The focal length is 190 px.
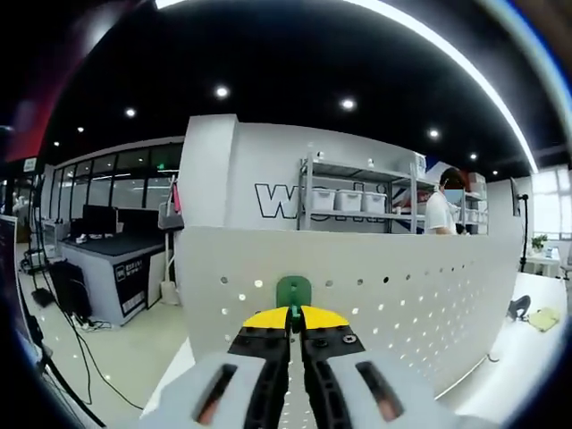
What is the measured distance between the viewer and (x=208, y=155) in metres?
2.179

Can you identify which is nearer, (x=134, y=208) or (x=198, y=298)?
(x=198, y=298)

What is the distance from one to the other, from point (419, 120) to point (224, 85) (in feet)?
10.098

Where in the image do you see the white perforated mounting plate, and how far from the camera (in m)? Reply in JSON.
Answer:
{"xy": [402, 286], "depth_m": 0.138}

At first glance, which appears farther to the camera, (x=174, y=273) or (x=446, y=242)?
(x=174, y=273)

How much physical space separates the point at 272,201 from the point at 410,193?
2.251m

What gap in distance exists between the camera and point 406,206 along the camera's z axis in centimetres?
254.6

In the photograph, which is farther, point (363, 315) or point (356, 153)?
point (356, 153)

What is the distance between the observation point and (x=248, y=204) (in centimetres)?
251.2

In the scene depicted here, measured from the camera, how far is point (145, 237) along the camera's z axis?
2.046 metres

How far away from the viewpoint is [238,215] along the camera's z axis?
2492 mm

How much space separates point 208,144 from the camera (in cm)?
218.1

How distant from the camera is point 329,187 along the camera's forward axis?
103.47 inches

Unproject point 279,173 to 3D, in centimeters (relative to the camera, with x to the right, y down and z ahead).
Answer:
(-16.0, -62.8, 257.4)

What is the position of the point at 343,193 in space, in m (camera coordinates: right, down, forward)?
(0.596, -0.288, 2.061)

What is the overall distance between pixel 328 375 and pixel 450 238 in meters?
0.187

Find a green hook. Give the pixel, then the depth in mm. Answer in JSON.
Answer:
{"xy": [293, 291], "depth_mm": 124}

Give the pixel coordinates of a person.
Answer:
(440, 213)

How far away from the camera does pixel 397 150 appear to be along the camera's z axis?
2845 millimetres

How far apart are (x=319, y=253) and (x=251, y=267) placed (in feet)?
0.158
